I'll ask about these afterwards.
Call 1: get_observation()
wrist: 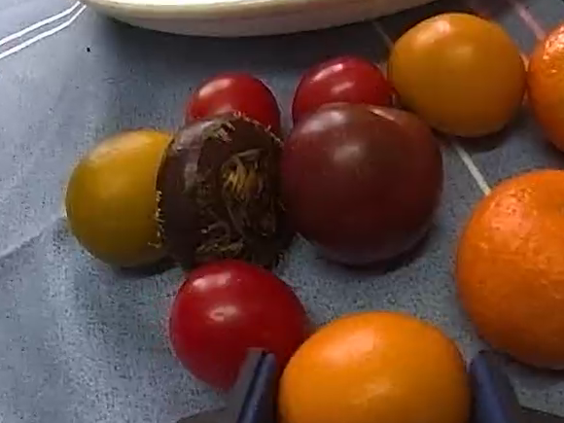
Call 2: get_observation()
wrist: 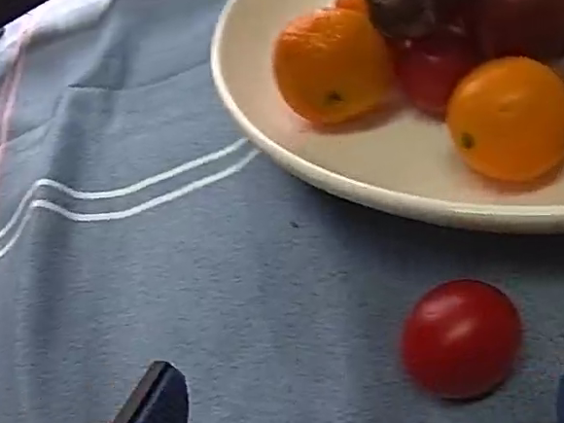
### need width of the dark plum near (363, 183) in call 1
roughly 39 millimetres

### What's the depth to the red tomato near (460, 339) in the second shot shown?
roughly 140 millimetres

